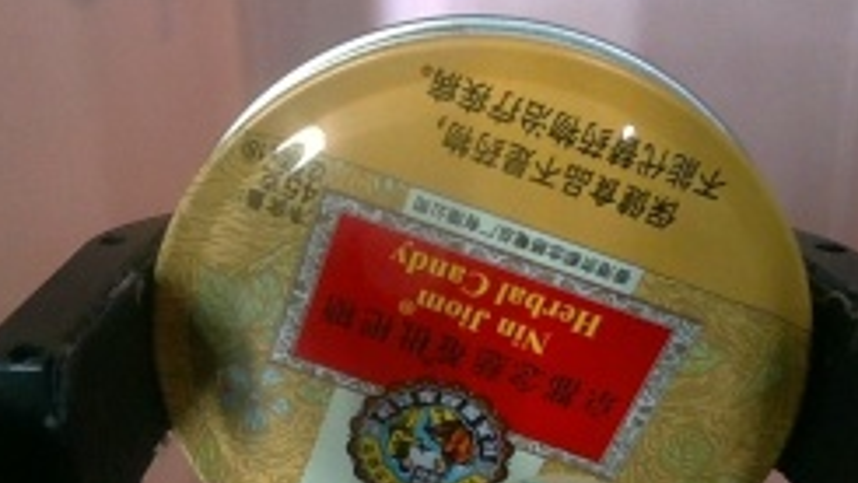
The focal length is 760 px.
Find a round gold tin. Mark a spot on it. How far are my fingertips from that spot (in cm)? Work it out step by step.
Where the fingertips would meet: pixel (440, 289), depth ≈ 11.2 cm
Round gold tin: pixel (481, 299), depth ≈ 8.0 cm
Forward = object depth - fingertip depth = 8.0 - 11.2 = -3.2 cm
Right of the fingertips ≈ 0.2 cm
Down from the fingertips ≈ -0.1 cm
Total distance = √(forward² + right² + down²) = √((-3.2)² + 0.2² + (-0.1)²) = 3.2 cm
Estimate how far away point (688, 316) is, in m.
0.08
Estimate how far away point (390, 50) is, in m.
0.07
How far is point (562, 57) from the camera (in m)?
0.07
